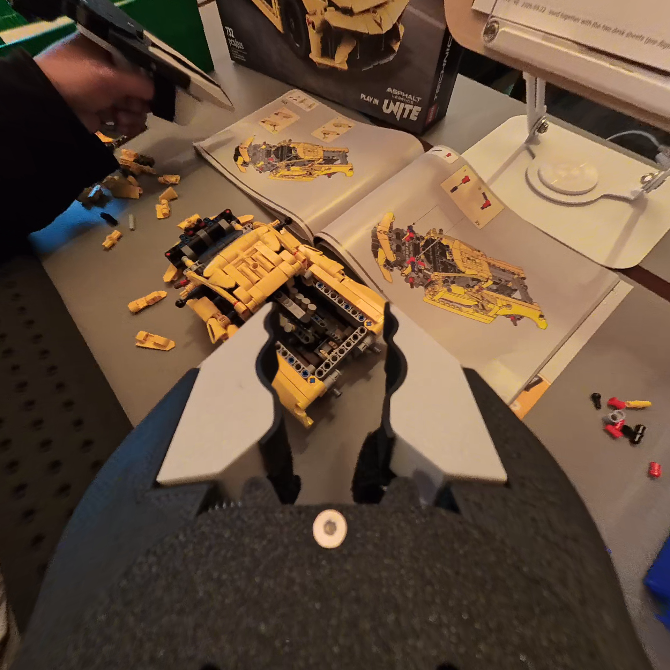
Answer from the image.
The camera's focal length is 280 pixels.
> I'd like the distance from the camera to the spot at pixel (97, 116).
31.8 cm
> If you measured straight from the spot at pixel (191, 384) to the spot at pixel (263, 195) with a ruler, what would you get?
31.7 cm
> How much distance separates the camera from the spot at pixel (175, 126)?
43.0 cm
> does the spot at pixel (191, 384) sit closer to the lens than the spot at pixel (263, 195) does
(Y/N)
Y
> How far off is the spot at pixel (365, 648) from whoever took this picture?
3.8 cm
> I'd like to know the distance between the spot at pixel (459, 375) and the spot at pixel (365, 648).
6.9 cm
